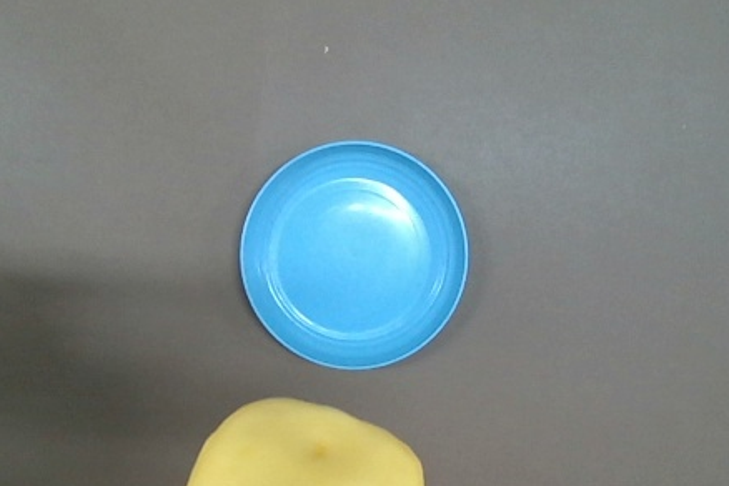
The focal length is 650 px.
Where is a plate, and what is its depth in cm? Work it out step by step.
Location: (355, 242)
Edge pixels: (240, 255), (466, 255)
Size in pixels = 466 − 240 = 226 px
Actual size ≈ 19.6 cm
Depth = focal length × actual size / size in pixels = 650 × 19.6 / 226 = 56.4 cm
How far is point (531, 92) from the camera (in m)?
0.547
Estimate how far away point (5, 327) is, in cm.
59.9
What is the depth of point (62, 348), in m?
0.602
